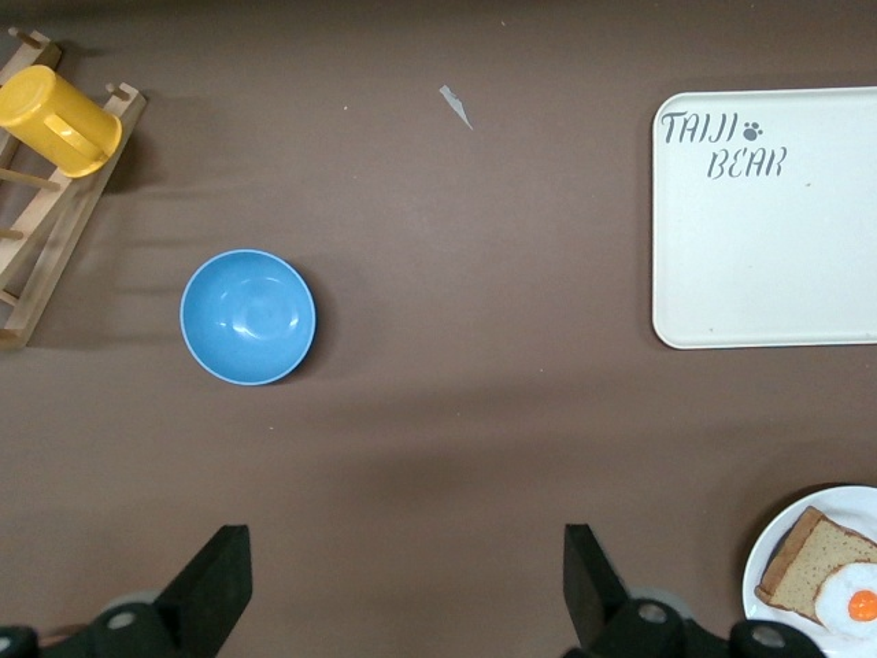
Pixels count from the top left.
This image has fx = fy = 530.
Operator: Set the gripper width for the blue bowl at pixel (248, 314): how wide is it, in cm? A rough figure will do. Digits only.
Robot: 13
